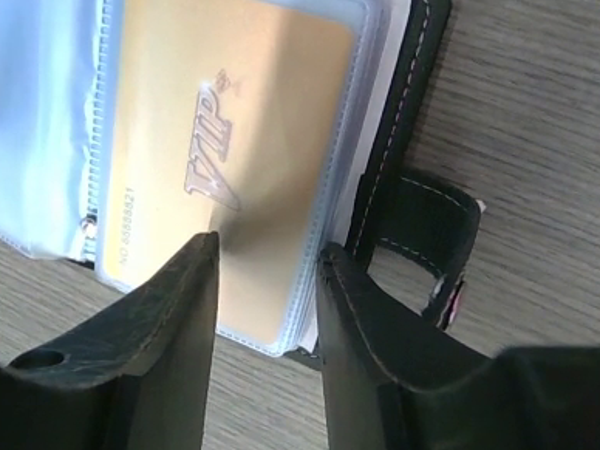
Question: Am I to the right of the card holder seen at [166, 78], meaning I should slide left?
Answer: yes

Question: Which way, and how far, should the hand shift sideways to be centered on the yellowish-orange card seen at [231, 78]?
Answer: My estimate is 0.3 inches to the left.

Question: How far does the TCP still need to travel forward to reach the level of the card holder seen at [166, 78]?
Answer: Looks like 1.1 inches.

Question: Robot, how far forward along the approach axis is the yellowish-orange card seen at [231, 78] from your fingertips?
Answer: 0.9 inches ahead.

